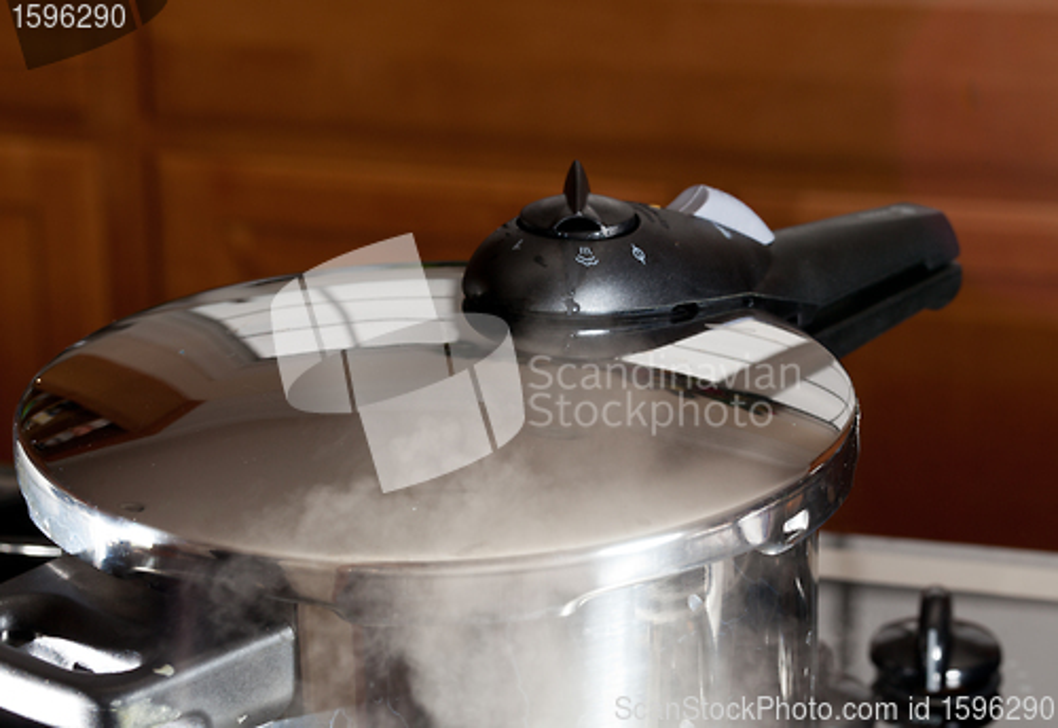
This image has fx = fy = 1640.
### Tell me which of the point at (331, 441) and the black lid handle sits nearer to the lens. Answer in a sentence.
The point at (331, 441) is nearer.

### Quick sanity check: the shiny metal lid more than 20 cm out from the camera? Reply YES or NO.
YES

### I'd like the distance from the camera to the point at (625, 316). Tell me briefly.
About 47.1 cm from the camera.

### Determine whether the point at (89, 386) is positioned at a distance of less than 80 cm from the camera. Reply YES or NO.
YES

### Determine the distance from the shiny metal lid at (447, 464) to the black lid handle at (862, 271). Tell me briefly.
About 21.2 cm.

### What distance separates the point at (92, 398) from the camera? Tell me briefly.
Around 44.6 cm.

